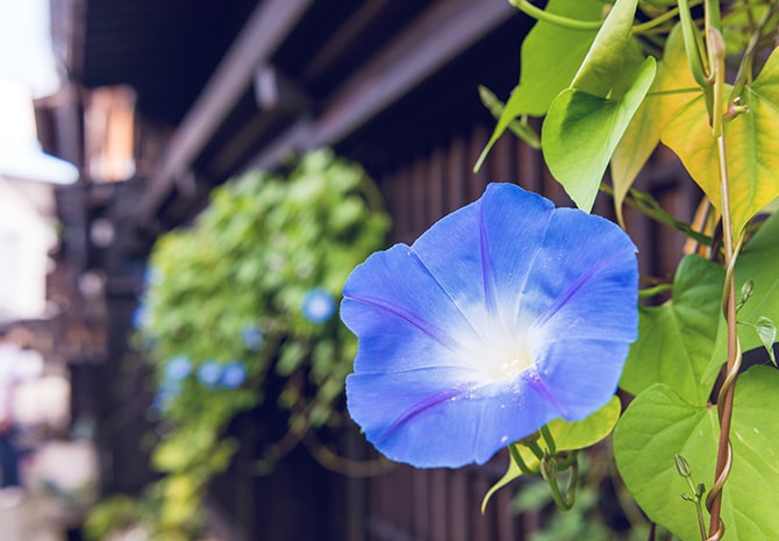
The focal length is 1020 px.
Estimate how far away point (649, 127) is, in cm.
27.4
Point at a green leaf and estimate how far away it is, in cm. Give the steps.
Position in the image: (651, 118)
Edge pixels: (619, 220), (679, 27)
Size in the image = √((679 − 619)² + (220 − 27)²) = 202 px
Actual size ≈ 5.5 cm
Depth = focal length × actual size ÷ size in the image = 1020 × 5.5 ÷ 202 = 27.8 cm
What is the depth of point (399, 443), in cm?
20.3
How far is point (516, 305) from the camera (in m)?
0.214
